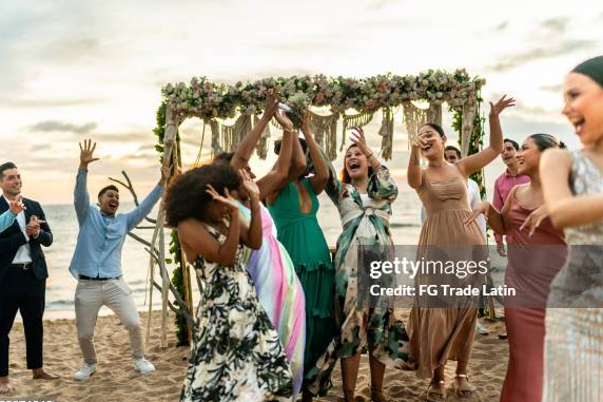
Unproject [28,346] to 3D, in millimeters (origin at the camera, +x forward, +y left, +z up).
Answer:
(6466, 2849, -1521)

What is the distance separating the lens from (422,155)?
537 centimetres

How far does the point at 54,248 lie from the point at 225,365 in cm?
3210

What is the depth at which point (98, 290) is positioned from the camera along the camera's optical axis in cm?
640

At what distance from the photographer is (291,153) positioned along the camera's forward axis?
14.8 feet

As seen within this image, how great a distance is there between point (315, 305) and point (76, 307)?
2.99 m

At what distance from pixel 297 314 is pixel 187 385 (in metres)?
0.85

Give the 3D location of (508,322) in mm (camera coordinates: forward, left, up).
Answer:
(4172, -1393, -815)

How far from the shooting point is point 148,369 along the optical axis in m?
6.69

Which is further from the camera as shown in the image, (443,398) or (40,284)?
(40,284)

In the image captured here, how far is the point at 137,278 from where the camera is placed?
2287 cm

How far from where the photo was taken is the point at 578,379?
7.06 feet

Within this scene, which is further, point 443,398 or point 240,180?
point 443,398

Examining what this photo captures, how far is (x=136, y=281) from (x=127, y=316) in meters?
16.1

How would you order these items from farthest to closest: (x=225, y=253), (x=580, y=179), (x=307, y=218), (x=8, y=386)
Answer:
(x=8, y=386), (x=307, y=218), (x=225, y=253), (x=580, y=179)

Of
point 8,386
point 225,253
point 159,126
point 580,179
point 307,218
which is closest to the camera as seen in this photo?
point 580,179

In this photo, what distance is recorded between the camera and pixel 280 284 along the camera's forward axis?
13.2ft

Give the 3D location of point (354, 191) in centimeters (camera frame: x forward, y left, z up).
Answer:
(493, -42, 8)

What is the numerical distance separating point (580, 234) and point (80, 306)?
5411 millimetres

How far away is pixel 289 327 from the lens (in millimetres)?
4034

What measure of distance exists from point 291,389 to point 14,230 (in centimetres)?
380

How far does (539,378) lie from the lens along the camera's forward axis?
12.8 feet

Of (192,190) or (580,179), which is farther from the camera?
(192,190)
